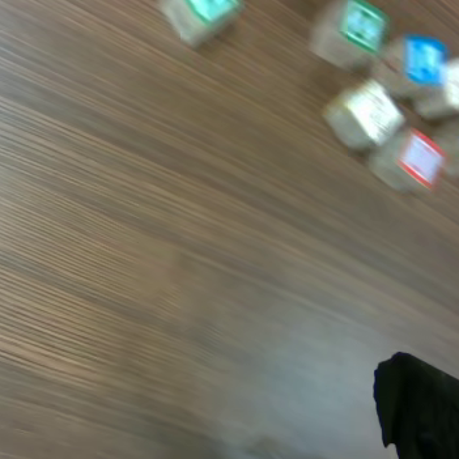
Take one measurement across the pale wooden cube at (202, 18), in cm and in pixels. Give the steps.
Physical size ~ 4.1 cm
Edge pixels: (168, 18), (233, 18)
Size in pixels = 233 - 168 = 65 px
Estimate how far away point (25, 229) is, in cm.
24.7
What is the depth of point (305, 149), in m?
0.30
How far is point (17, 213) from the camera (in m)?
0.25
